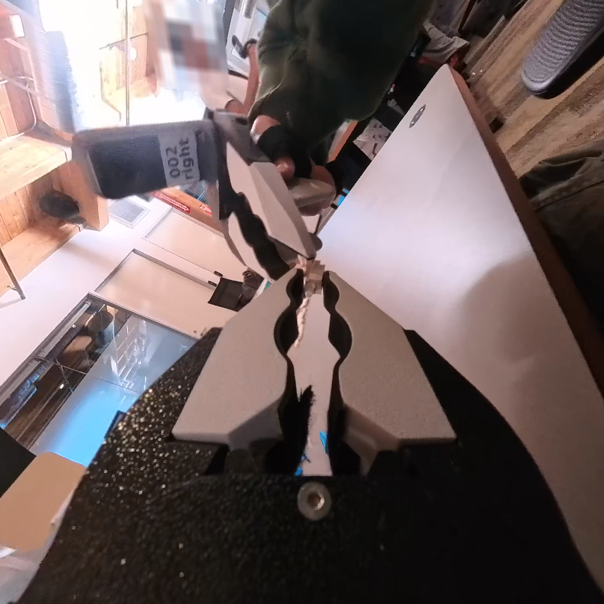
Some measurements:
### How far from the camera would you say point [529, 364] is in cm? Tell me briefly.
Looks like 12.8 centimeters.

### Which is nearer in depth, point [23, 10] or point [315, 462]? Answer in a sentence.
Point [315, 462] is closer to the camera.

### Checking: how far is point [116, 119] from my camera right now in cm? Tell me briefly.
About 398.6 centimeters.

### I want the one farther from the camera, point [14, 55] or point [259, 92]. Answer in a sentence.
Point [14, 55] is further away.

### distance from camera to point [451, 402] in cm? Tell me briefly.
7.0 centimeters from the camera.

